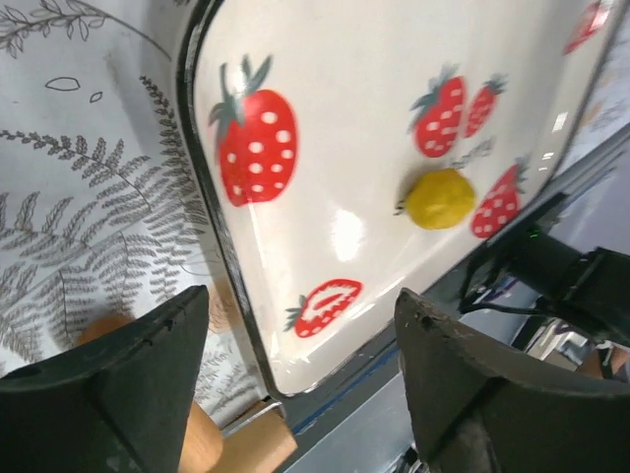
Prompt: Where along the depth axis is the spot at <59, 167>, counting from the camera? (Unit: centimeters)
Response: Roughly 12.7 centimeters.

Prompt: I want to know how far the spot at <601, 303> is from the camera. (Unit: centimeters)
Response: Roughly 41.1 centimeters from the viewpoint.

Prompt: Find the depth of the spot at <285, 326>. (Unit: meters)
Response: 0.260 meters from the camera.

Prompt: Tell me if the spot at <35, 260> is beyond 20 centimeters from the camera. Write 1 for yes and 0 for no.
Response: 0

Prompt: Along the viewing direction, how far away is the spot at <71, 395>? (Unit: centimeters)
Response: I'd estimate 6.1 centimeters.

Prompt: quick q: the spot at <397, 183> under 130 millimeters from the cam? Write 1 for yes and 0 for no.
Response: 0

